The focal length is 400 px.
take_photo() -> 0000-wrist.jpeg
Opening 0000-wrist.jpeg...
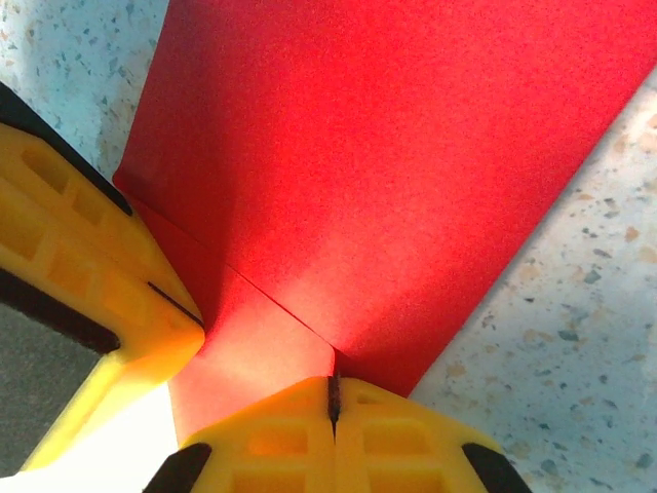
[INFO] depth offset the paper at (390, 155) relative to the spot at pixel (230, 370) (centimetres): -2.5
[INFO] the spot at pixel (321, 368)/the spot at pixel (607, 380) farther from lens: spot at pixel (321, 368)
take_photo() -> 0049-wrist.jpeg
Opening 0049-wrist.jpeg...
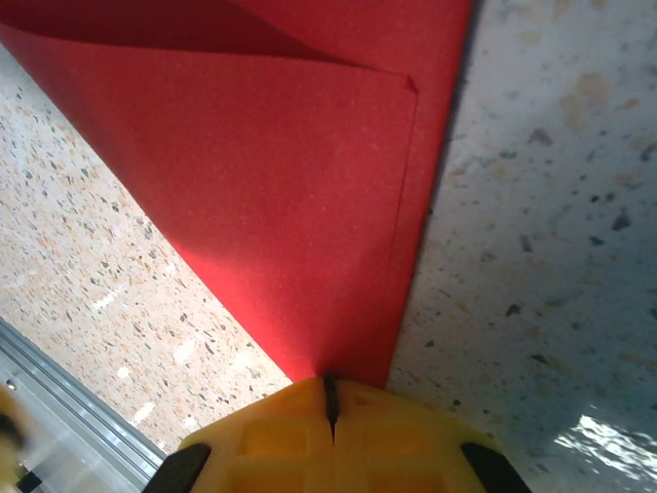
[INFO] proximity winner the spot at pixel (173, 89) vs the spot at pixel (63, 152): spot at pixel (173, 89)
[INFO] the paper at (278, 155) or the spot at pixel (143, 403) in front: paper at (278, 155)
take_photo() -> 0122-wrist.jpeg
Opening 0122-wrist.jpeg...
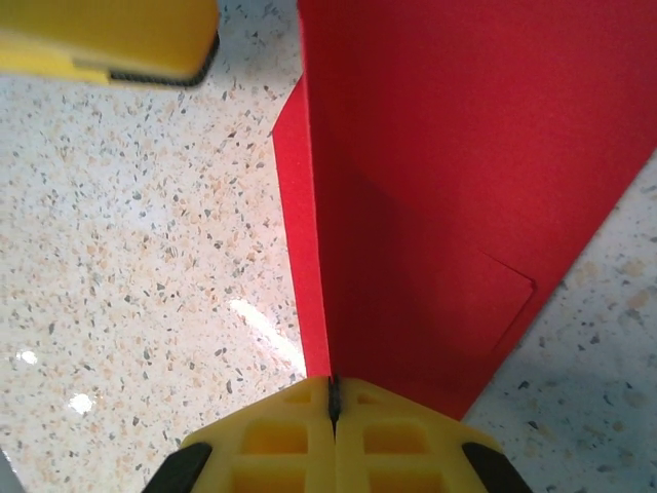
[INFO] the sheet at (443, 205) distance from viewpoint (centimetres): 10.3
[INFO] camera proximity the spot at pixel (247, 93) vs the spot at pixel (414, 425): spot at pixel (414, 425)
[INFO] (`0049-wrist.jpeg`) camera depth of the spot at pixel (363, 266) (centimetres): 7.0
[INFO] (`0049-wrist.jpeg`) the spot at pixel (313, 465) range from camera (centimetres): 5.7
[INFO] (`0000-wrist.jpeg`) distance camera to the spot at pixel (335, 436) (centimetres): 6.4
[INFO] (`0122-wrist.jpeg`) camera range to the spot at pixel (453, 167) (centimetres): 10.3
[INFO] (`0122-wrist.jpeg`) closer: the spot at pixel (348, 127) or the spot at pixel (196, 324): spot at pixel (348, 127)
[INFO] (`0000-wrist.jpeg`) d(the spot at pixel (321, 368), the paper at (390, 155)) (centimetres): 5.1
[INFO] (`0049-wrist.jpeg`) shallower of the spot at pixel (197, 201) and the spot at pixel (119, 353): spot at pixel (197, 201)
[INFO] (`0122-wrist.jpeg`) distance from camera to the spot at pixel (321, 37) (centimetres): 11.7
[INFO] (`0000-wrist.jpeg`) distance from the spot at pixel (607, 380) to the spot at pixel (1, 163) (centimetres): 11.5
